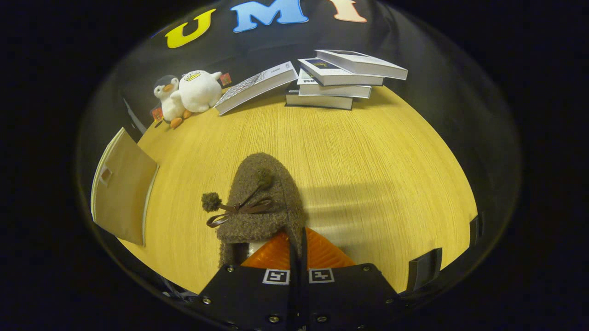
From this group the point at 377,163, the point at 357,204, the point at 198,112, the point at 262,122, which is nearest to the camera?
the point at 357,204

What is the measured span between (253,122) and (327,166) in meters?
0.210

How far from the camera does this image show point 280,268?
79 mm

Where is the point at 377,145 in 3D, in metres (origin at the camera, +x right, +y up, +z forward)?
(0.147, 0.055, 0.253)

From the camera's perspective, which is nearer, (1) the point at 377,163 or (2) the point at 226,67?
(1) the point at 377,163

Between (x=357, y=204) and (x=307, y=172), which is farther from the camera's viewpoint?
(x=307, y=172)

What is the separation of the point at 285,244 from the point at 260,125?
28.3cm

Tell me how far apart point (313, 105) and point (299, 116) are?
0.184ft

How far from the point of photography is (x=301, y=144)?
0.891 feet

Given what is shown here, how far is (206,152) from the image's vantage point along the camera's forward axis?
292 millimetres

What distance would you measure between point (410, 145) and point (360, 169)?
14.6cm

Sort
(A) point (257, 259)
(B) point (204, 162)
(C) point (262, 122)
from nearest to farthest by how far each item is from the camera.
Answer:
(A) point (257, 259) → (B) point (204, 162) → (C) point (262, 122)

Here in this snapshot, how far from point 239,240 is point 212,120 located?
391mm

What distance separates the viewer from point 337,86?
0.269 meters

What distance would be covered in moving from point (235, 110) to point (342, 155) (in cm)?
32.6

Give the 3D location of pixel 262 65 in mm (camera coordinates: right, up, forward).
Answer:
(-156, 520, 477)

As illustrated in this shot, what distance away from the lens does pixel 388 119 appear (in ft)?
0.952

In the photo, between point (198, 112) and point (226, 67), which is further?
point (226, 67)

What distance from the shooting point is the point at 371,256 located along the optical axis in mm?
158

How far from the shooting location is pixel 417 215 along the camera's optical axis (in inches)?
6.98

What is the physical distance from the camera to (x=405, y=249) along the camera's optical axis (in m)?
0.152

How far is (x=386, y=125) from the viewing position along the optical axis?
0.921 feet

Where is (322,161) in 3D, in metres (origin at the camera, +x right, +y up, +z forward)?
(0.040, 0.020, 0.249)
